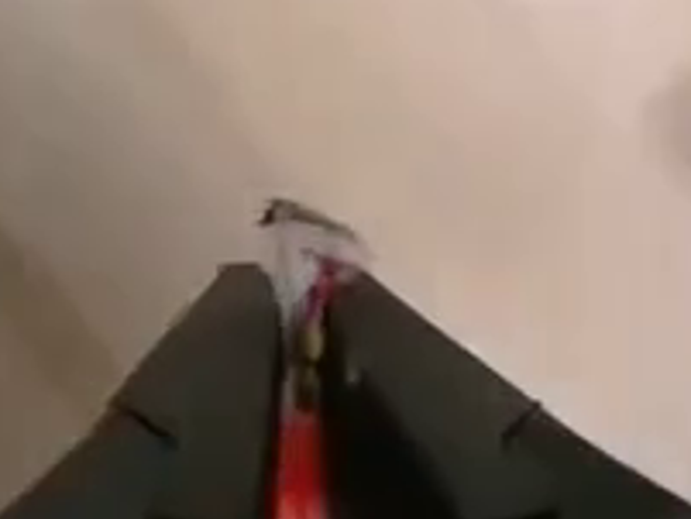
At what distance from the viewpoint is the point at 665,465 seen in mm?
170

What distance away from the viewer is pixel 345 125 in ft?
0.50

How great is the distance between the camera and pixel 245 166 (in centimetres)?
15.1

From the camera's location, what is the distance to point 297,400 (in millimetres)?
96

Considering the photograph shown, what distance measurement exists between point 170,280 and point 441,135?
0.138 ft

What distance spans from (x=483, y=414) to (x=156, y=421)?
0.02m

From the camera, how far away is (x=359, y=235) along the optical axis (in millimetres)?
156

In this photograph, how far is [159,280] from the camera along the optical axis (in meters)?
0.15

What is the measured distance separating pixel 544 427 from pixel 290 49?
0.08 metres

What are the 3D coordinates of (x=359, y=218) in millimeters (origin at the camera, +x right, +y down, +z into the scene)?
(1, -6, 155)

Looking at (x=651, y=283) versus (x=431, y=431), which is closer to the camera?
(x=431, y=431)

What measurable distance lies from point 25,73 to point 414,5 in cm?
5.3

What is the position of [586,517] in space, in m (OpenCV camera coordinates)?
(0.013, 0.014, 0.065)

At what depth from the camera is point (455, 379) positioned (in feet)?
0.27

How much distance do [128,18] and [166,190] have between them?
0.078 ft

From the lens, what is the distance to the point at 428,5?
150 millimetres

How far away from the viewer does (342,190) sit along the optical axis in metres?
0.15

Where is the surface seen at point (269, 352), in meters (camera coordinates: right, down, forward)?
(-0.006, 0.007, 0.085)

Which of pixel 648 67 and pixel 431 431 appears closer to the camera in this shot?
pixel 431 431
